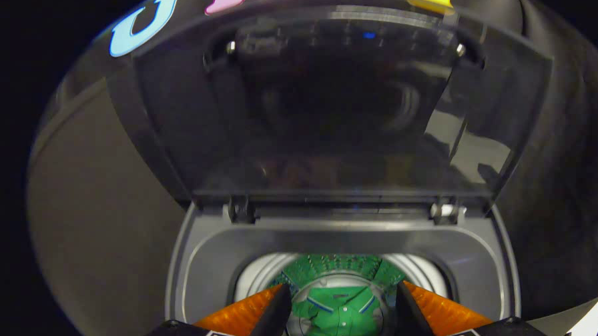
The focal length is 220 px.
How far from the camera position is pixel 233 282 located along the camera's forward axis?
24.4cm

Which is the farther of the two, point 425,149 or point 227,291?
point 227,291

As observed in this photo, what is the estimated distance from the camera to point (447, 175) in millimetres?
191

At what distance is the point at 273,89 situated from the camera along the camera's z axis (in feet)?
0.53

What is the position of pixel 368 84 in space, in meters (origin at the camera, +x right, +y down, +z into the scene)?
(0.048, -0.075, 0.149)

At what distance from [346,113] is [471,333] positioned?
182 millimetres

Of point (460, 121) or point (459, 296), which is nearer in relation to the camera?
point (460, 121)

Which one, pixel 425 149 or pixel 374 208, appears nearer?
pixel 425 149

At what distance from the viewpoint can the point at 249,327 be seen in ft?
0.26

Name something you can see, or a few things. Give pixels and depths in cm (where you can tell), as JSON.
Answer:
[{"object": "washing machine", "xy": [341, 255]}, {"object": "green shirt", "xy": [339, 327]}, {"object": "raised lid", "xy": [341, 100], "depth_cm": 16.2}]

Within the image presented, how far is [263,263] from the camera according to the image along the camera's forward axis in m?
0.26

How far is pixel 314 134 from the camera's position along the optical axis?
18.7cm

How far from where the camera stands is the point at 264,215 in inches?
9.56

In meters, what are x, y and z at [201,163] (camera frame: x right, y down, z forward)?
(-0.108, -0.009, 0.224)

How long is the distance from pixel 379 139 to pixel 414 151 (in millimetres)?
37

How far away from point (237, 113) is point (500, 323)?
23.6cm

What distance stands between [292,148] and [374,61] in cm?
11.0

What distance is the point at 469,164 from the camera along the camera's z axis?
0.579ft
